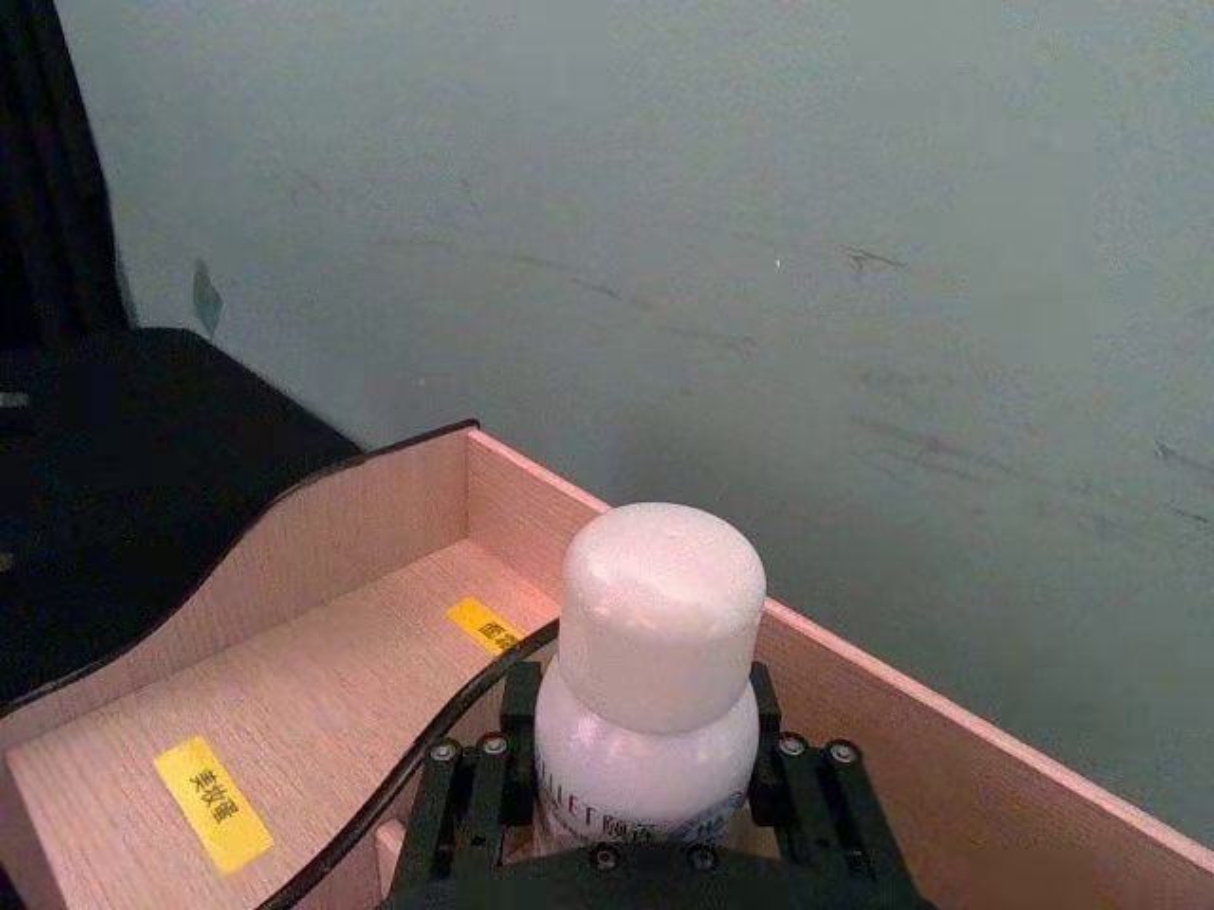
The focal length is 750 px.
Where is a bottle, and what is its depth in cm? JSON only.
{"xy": [647, 715], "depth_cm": 11.9}
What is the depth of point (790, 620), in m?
0.22
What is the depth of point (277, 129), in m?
0.51
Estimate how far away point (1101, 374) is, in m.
0.23
